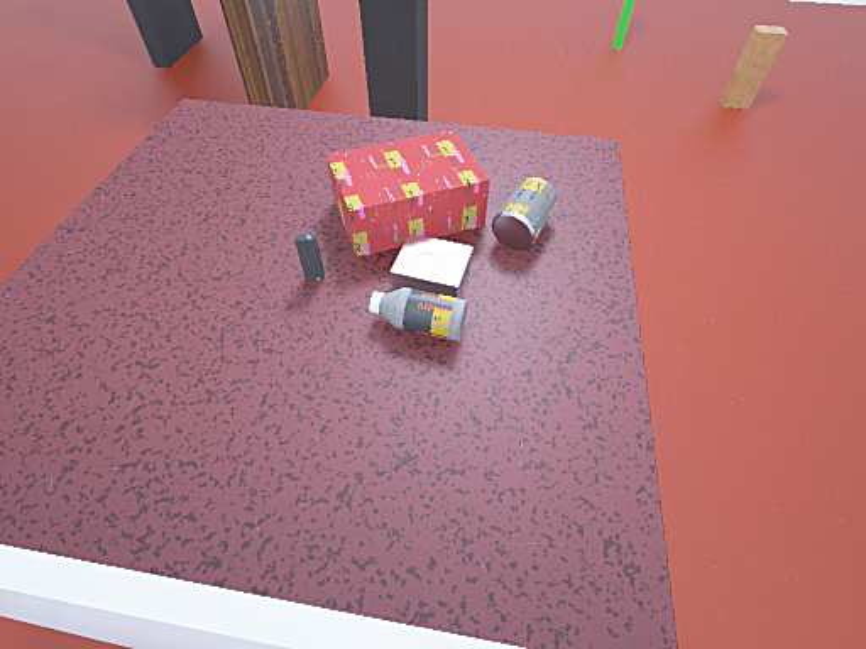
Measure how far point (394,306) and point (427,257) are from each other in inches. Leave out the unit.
5.1

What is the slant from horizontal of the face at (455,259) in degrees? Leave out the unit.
1

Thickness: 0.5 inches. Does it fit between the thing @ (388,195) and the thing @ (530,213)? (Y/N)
Y

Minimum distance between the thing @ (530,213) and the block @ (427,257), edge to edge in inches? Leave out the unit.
2.1

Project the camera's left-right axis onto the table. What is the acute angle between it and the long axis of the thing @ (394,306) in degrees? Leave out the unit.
15

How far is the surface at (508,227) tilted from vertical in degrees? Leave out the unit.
0

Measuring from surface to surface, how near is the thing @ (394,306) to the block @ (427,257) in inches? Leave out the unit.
1.2

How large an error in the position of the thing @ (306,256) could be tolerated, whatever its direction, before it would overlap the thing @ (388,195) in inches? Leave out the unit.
2.3

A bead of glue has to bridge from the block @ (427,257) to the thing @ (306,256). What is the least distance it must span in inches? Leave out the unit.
4.2

